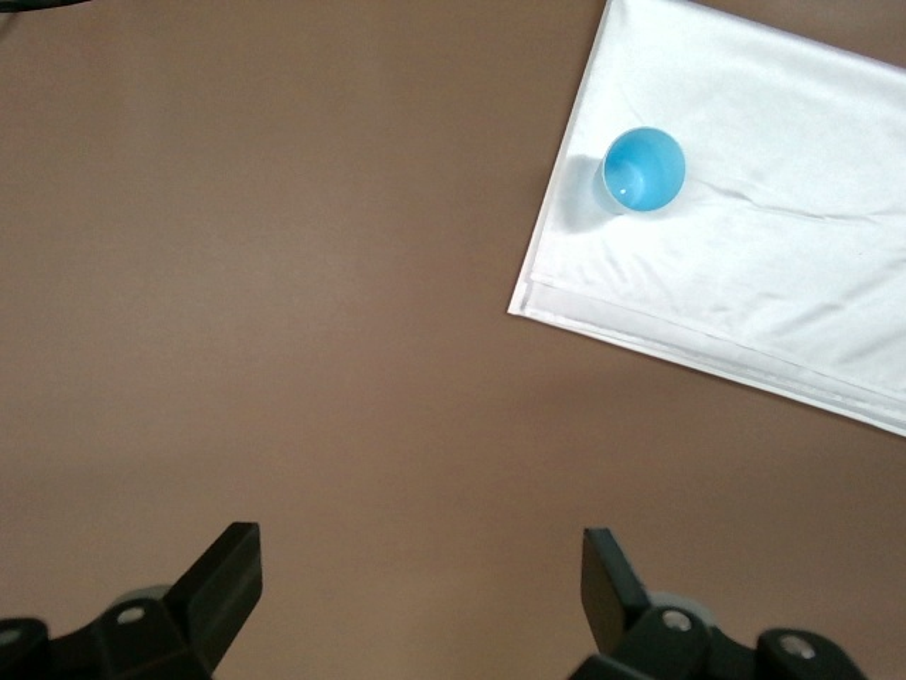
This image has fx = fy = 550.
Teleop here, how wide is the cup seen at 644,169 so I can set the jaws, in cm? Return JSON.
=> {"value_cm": 8.0}
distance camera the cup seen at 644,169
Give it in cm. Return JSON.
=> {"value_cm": 56.4}
